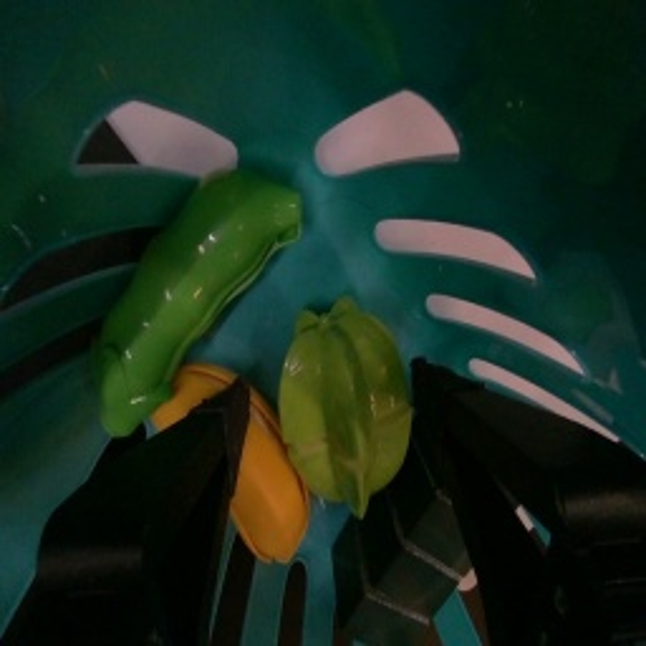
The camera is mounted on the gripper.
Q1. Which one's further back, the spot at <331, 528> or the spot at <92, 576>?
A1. The spot at <331, 528>.

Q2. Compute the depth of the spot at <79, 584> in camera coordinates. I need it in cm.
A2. 6.8cm.

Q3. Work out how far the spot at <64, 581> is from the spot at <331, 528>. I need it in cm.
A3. 16.3cm.

